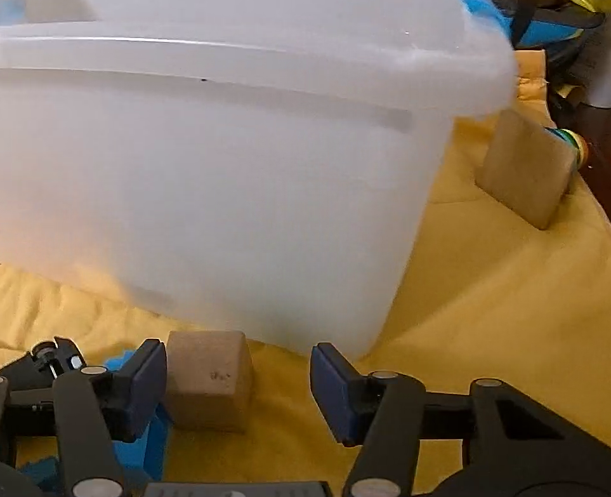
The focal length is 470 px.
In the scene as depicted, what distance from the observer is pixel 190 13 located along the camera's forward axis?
268 millimetres

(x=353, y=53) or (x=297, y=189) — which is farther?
(x=297, y=189)

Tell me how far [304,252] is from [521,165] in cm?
19.8

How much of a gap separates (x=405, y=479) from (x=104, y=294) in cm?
19.0

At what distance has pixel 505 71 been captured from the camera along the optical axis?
103 mm

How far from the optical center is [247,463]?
0.547 ft

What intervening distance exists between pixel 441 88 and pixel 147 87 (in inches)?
3.11

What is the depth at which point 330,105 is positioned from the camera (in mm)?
117

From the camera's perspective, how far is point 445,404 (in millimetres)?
91

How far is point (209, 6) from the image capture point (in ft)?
0.861

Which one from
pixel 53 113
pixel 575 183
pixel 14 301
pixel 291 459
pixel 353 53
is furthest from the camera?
pixel 575 183

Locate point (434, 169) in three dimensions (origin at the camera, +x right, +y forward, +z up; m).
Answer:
(0.039, 0.137, 0.023)

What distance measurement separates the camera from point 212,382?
159 mm

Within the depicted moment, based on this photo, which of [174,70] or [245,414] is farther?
[245,414]

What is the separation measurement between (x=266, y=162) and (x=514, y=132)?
21.6cm

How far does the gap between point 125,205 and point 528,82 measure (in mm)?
387

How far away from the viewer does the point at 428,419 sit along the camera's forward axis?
3.56 inches

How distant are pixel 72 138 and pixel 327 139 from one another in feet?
0.284

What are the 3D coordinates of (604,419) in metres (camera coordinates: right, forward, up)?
(0.140, 0.175, -0.077)

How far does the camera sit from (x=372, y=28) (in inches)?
9.91

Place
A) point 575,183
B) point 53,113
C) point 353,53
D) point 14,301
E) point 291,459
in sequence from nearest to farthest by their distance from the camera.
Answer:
point 353,53 → point 53,113 → point 291,459 → point 14,301 → point 575,183

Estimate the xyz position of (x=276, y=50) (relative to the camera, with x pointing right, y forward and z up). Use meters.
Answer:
(-0.006, 0.100, 0.044)
